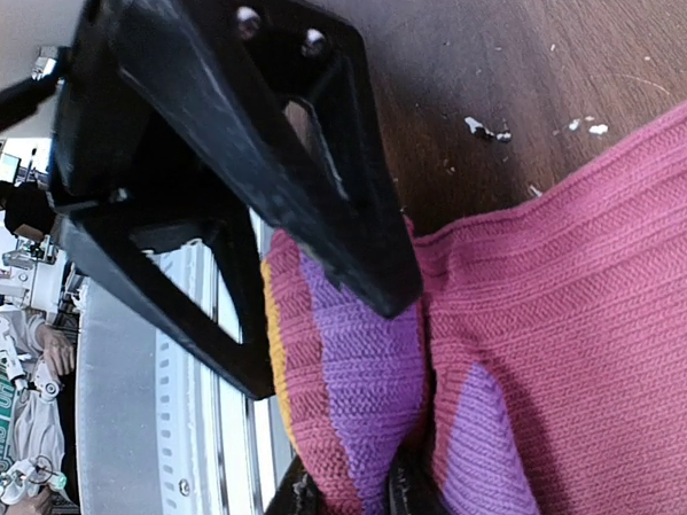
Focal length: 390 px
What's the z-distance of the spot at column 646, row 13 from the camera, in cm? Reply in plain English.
The range from the camera to the spot at column 646, row 13 is 7.0 centimetres.
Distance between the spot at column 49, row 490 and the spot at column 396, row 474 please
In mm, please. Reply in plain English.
A string stretched from the spot at column 49, row 490 to the spot at column 396, row 474 would measure 972 millimetres.
